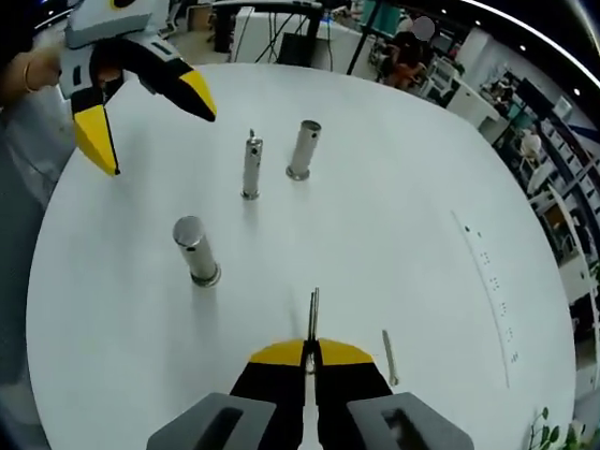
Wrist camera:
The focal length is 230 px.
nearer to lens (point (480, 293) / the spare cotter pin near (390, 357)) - the spare cotter pin near (390, 357)
